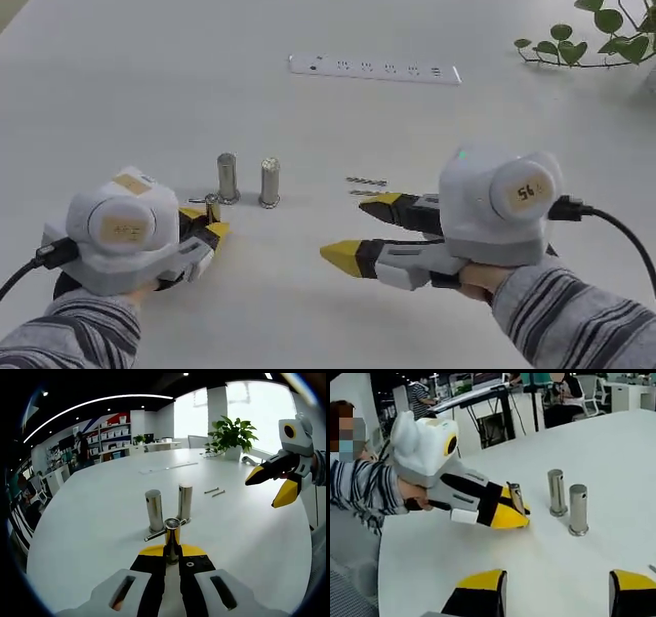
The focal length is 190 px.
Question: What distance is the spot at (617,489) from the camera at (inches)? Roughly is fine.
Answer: 10

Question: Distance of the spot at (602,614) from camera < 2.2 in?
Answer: Nope

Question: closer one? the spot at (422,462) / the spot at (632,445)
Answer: spot at (422,462)

